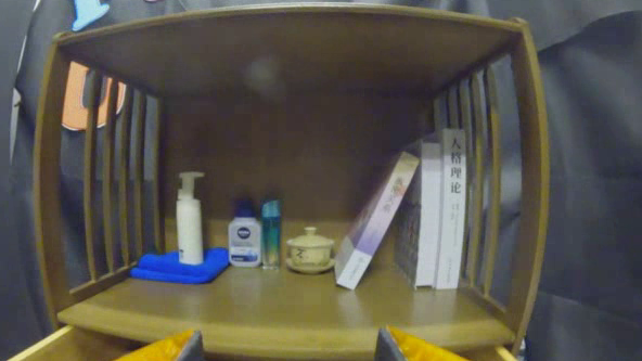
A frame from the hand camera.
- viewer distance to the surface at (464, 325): 34.0 centimetres
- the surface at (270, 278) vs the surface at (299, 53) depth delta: 11.8 centimetres
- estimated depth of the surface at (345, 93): 63.5 centimetres
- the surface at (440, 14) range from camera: 30.1 centimetres
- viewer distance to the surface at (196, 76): 51.1 centimetres
